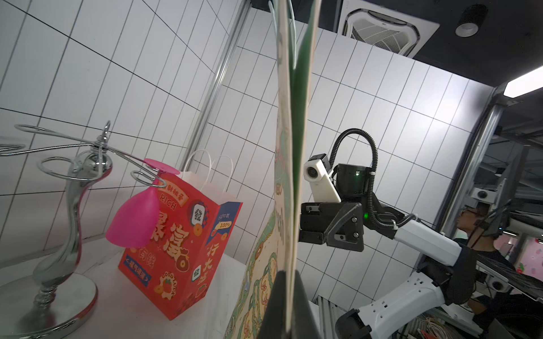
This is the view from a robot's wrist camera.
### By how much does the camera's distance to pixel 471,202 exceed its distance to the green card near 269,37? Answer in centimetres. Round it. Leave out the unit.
no green card in this image

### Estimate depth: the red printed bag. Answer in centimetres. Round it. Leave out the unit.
44

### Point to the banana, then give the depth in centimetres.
banana not visible

